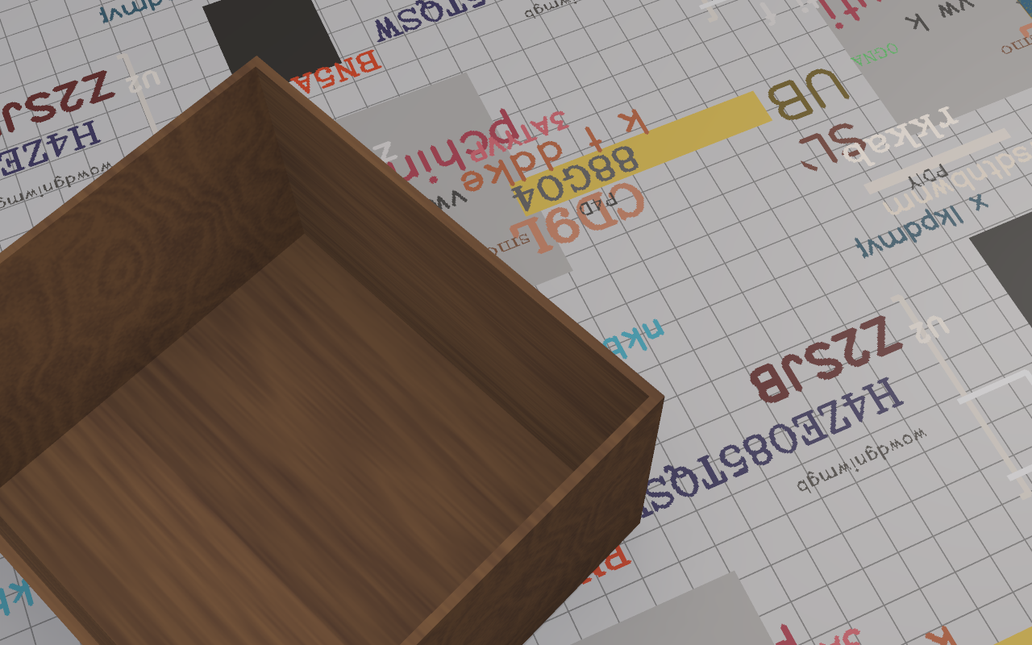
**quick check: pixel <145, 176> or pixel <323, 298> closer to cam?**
pixel <145, 176>

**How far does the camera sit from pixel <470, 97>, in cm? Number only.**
43.6

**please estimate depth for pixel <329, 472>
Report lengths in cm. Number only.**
37.5

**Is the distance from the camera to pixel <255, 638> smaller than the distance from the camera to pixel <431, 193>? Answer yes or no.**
Yes

